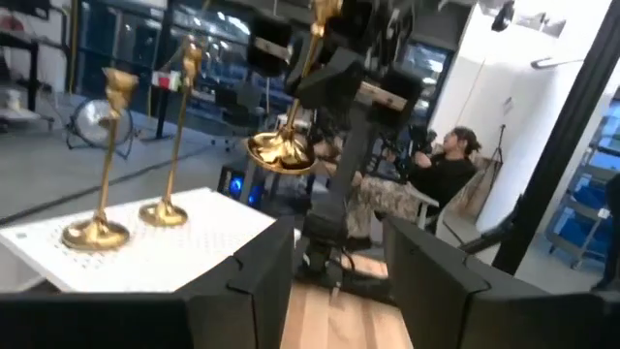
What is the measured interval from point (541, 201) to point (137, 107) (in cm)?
506.0

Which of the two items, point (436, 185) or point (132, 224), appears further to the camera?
point (436, 185)

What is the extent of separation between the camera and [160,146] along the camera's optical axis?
4237mm

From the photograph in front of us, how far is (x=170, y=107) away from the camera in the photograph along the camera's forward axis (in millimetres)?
4576

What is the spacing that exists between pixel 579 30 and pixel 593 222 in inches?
86.70

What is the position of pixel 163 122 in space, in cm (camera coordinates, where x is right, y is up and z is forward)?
(-216.1, 79.1, 453.2)

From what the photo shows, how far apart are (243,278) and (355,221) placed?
7.792 feet

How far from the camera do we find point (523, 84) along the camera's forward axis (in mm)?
3844

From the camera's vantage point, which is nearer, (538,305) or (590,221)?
(538,305)

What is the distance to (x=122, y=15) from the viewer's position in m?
4.22

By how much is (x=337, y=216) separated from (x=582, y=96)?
18.81 inches

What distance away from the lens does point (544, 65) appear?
3.75m

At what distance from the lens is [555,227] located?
3951 mm

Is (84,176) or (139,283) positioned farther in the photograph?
(84,176)

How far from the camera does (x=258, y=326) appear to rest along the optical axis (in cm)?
6.1

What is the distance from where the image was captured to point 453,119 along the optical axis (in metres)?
4.05

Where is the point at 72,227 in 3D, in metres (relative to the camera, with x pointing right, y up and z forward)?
(-0.289, -0.061, 0.374)

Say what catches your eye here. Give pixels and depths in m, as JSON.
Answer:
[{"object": "tall brass candle stick holder", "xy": [290, 136], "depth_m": 0.313}]
